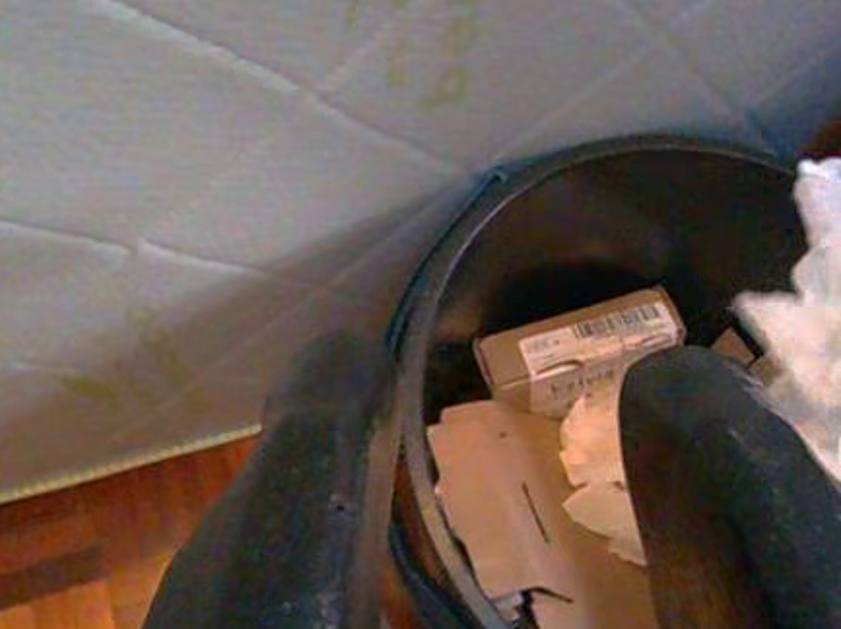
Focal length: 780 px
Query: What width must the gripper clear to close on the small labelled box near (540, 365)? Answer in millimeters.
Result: I'd say 48 mm.
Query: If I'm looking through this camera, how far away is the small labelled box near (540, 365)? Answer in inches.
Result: Approximately 18.5 in.
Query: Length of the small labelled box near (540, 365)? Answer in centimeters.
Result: It measures roughly 12.6 cm.
